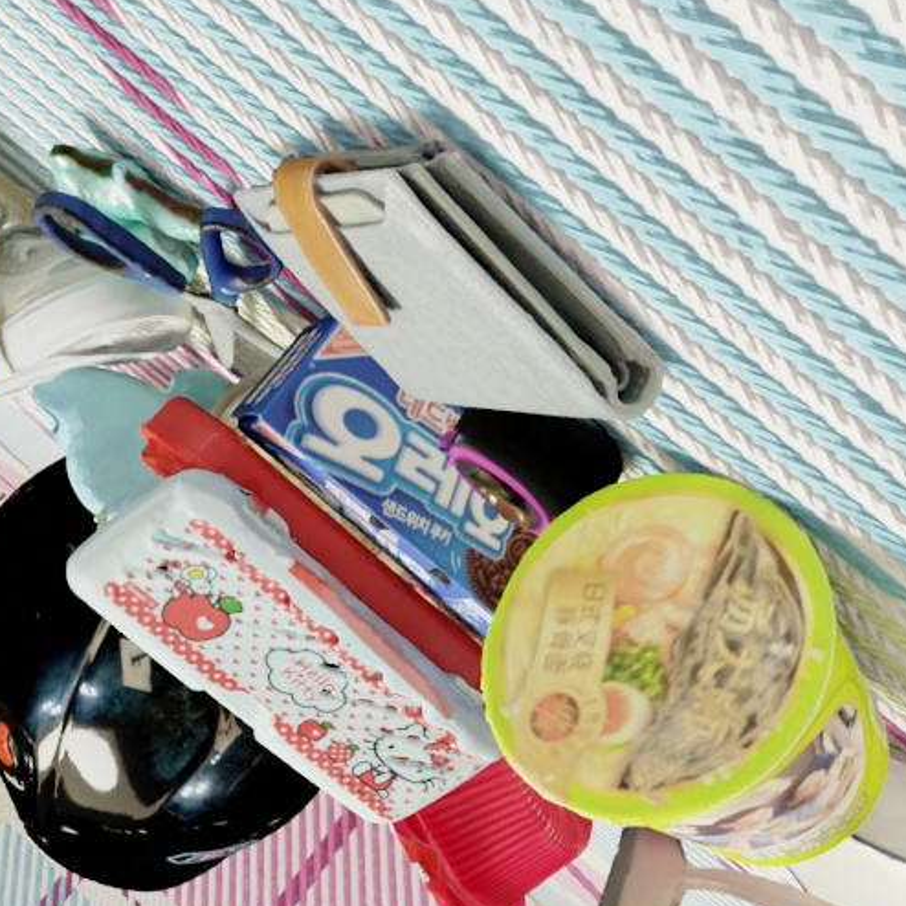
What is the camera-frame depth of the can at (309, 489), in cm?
79.9
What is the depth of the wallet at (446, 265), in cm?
50.3
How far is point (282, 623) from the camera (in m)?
0.649
